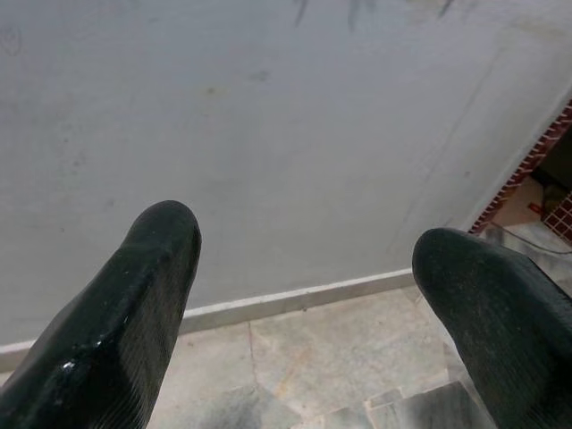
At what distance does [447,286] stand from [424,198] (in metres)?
0.908

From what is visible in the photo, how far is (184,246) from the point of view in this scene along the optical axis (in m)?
0.086

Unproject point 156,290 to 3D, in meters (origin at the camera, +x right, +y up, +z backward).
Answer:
(-0.025, -0.015, -0.070)

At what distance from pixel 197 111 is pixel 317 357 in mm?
729

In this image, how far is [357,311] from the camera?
1.118 m

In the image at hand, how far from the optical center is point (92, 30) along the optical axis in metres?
0.430

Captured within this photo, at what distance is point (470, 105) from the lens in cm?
77.6

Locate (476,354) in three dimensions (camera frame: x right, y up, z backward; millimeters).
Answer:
(42, -32, -79)

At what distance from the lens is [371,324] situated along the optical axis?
3.590 ft

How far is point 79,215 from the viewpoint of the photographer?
1.952 ft

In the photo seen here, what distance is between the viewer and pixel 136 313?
0.203 ft

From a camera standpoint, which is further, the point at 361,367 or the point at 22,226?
the point at 361,367

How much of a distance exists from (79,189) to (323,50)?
43.2cm

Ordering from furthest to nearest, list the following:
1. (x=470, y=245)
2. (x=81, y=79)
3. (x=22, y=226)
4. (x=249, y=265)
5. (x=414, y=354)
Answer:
1. (x=414, y=354)
2. (x=249, y=265)
3. (x=22, y=226)
4. (x=81, y=79)
5. (x=470, y=245)

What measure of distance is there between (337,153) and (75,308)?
2.233ft

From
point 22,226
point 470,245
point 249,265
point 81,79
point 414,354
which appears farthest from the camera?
point 414,354

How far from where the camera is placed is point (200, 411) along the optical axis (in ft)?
2.703

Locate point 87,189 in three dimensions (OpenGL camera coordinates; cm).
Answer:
(-31.2, 3.2, -56.9)

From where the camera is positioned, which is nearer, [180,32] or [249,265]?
[180,32]

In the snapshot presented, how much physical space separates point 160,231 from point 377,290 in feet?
3.834

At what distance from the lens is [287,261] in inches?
35.41

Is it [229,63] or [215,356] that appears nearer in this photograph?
[229,63]

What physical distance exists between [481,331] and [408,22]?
614mm
